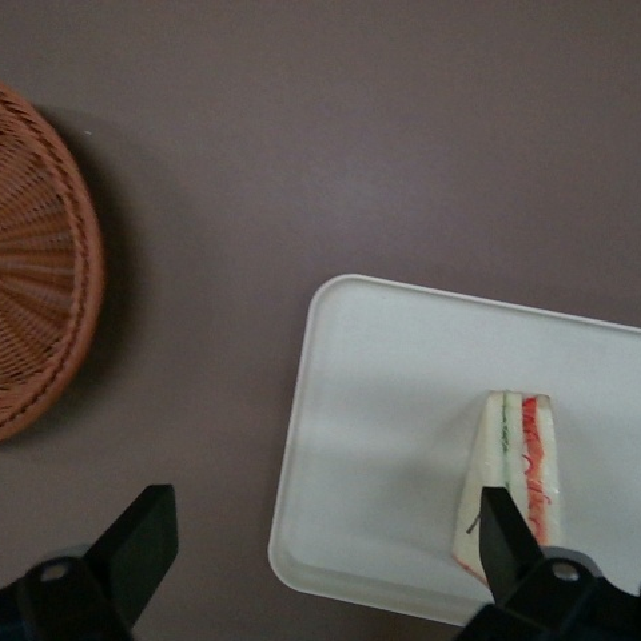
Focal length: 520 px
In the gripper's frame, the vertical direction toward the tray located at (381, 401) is down.
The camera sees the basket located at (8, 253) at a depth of 0.413 meters.
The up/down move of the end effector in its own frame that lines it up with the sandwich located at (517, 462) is 0.084 meters down.
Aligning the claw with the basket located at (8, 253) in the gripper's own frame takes 0.277 meters to the left and 0.069 meters up.
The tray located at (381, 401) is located 0.253 meters from the end effector's fingertips.
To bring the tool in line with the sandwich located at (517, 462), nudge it right.
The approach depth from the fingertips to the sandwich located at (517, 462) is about 0.210 meters.
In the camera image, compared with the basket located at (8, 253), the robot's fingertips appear lower.
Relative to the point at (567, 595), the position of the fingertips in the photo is higher.
